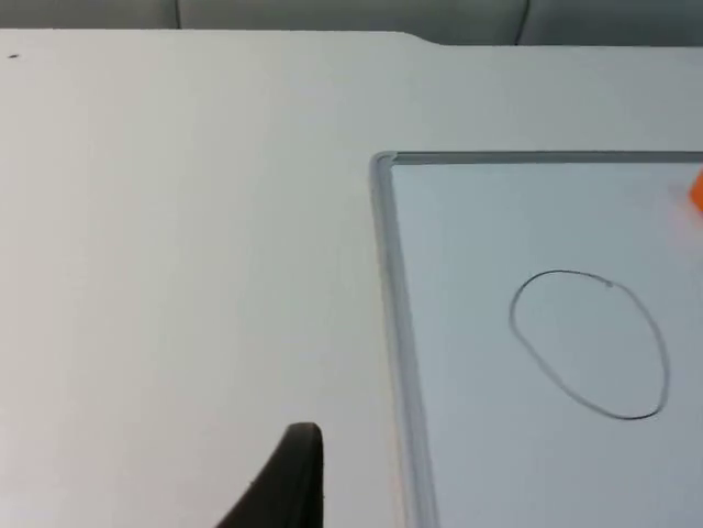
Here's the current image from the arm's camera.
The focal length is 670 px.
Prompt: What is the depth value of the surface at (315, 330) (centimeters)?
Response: 47.7 cm

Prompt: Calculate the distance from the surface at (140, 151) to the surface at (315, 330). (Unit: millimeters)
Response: 249 mm

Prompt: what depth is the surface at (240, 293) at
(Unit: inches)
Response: 19.5 in

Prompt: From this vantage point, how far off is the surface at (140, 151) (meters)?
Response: 0.596 m

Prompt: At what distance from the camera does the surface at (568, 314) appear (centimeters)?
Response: 49.7 cm

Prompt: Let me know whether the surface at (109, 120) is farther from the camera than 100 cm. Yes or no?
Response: no

